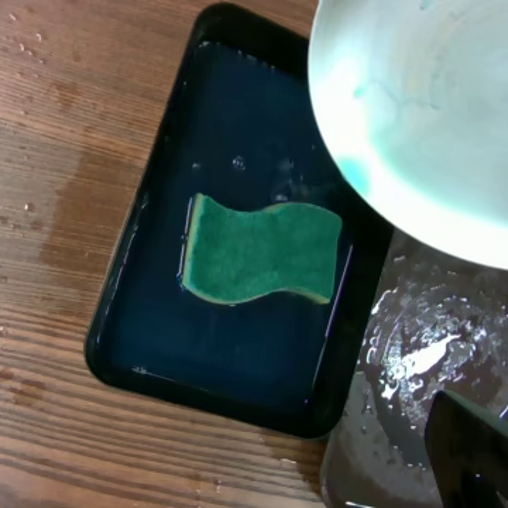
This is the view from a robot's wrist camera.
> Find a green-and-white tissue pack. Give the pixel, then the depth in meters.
Not found
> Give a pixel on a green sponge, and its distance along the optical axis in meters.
(x=258, y=253), 0.329 meters
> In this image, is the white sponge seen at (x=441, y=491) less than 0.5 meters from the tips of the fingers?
Not visible
